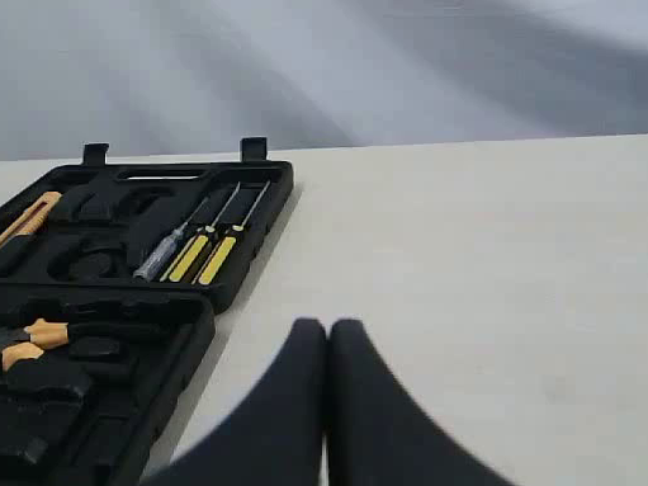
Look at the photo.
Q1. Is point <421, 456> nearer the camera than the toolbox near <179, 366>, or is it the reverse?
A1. point <421, 456>

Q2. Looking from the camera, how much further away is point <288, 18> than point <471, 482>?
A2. around 0.744 meters

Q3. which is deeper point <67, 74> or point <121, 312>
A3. point <67, 74>

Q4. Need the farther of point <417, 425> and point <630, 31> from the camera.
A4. point <630, 31>

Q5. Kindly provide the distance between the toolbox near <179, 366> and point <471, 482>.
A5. around 0.324 meters

